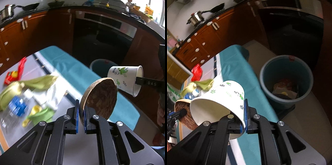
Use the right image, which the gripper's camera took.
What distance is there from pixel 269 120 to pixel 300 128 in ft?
1.635

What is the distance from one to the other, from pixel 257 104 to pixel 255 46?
1.109 meters

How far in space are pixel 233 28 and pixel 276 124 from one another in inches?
49.55

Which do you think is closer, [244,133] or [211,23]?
[244,133]

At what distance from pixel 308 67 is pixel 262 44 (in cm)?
92.6

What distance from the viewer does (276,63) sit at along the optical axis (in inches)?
14.70

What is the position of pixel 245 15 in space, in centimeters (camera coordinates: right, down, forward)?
(-2.8, -89.2, 75.7)

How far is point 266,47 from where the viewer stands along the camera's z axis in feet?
3.130

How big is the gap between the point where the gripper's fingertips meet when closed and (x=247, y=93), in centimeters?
11.6

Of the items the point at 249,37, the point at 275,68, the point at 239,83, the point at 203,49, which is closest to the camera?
the point at 239,83

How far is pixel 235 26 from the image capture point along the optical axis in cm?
94.0

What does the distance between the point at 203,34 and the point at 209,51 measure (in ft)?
1.047

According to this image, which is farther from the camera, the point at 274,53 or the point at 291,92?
the point at 274,53

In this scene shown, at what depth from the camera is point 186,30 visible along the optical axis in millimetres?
918

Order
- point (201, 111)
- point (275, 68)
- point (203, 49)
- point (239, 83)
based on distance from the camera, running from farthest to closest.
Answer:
point (203, 49)
point (275, 68)
point (239, 83)
point (201, 111)

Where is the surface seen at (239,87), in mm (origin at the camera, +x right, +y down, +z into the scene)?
(-17, 8, 134)

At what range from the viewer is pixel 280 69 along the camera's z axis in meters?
0.411

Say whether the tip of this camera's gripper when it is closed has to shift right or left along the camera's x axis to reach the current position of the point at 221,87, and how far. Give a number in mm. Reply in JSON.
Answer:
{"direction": "left", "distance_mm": 30}

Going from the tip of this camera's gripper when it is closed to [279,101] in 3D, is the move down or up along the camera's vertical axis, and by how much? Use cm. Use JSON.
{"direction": "down", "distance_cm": 3.0}

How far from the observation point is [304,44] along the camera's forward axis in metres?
0.347

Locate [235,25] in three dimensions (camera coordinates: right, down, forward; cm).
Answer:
(-18.7, -85.6, 92.7)

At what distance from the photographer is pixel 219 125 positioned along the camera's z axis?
0.061 meters

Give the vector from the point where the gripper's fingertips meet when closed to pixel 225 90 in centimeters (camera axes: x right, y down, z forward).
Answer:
(-2.2, -2.4, -3.0)

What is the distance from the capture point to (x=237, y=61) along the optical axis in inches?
13.83

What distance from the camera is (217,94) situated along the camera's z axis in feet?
0.271

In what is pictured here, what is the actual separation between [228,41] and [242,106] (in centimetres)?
124.3

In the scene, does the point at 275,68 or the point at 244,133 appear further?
the point at 275,68
